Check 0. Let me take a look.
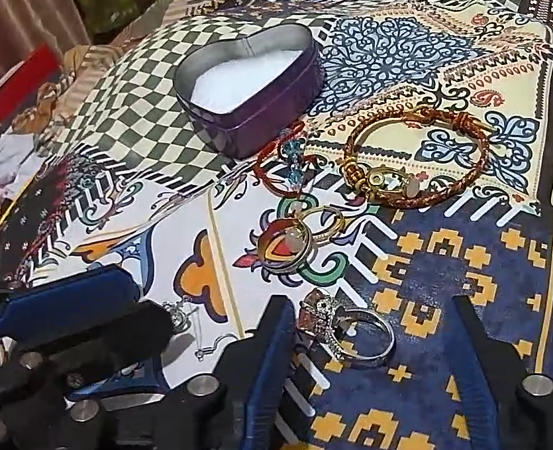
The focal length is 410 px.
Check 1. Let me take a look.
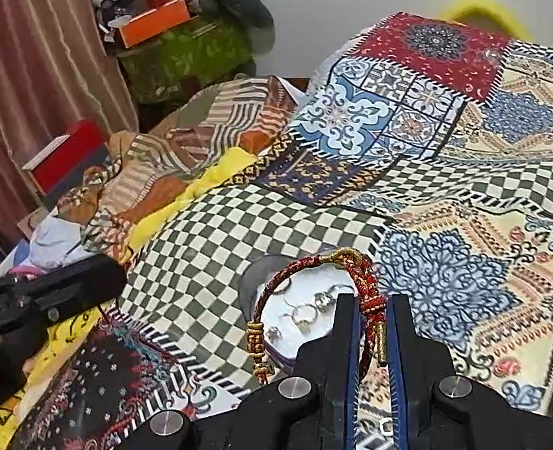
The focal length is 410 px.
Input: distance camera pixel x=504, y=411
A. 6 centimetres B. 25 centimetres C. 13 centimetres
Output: A. 6 centimetres
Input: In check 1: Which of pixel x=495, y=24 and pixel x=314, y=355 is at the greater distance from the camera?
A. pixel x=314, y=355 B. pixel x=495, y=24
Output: B. pixel x=495, y=24
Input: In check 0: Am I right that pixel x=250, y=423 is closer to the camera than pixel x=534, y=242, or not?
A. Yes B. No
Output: A. Yes
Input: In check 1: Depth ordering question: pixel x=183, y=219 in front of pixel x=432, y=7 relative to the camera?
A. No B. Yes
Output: B. Yes
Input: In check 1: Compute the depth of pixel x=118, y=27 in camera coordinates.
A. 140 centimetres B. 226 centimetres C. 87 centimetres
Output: A. 140 centimetres
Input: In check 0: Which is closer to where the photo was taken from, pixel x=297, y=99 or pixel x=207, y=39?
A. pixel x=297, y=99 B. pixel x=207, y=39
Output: A. pixel x=297, y=99
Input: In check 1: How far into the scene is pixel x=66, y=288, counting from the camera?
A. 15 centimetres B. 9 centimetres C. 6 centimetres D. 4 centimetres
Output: A. 15 centimetres
